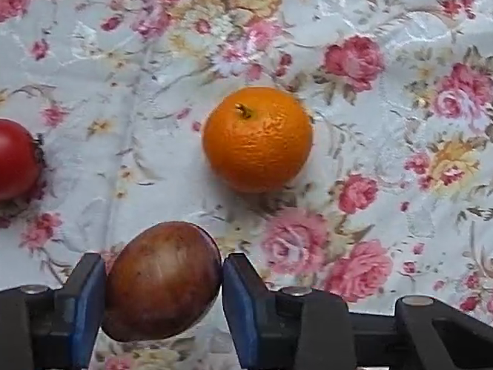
### Looking from the bottom of the picture upward, is the mandarin located at (258, 140) seen later than the reddish-brown plum?
Yes.

### Which side of the photo is the reddish-brown plum not on, right or left?
Right.

### To shift a zoomed-in viewing window from the mandarin located at (258, 140) over to the reddish-brown plum, would the window move left or right?
Left.

